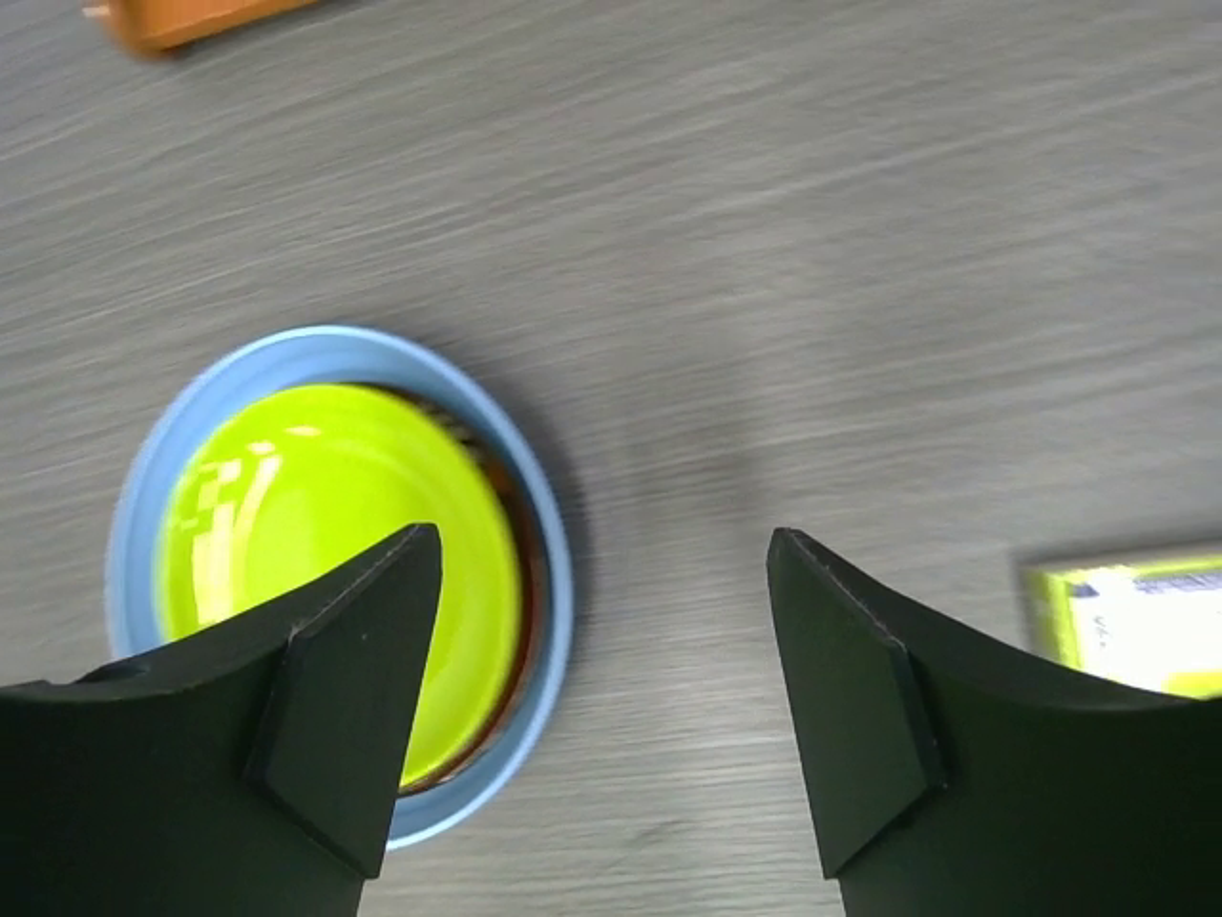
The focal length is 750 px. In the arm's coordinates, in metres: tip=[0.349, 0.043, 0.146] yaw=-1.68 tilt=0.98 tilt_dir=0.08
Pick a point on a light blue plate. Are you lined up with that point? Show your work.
Light blue plate: pixel (325, 352)
Spot straight below the gripper: (698, 534)
Gap right in the picture ~ -0.140 m
Gap up in the picture ~ 0.068 m
Picture right, in the arm's axes = (cos(yaw), sin(yaw)) = (cos(-1.68), sin(-1.68)) = (-0.109, -0.994)
Picture up, in the arm's axes = (-sin(yaw), cos(yaw)) = (0.994, -0.109)
Move = gap right * picture right + gap up * picture up = -0.140 * (-0.109, -0.994) + 0.068 * (0.994, -0.109) = (0.083, 0.132) m
New position = tip + move = (0.349, 0.043) + (0.083, 0.132) = (0.432, 0.175) m
Distance to move = sqrt(0.083**2 + 0.132**2) = 0.156 m
Lined up (within 0.02 m)? 0.156 >= 0.02, so no
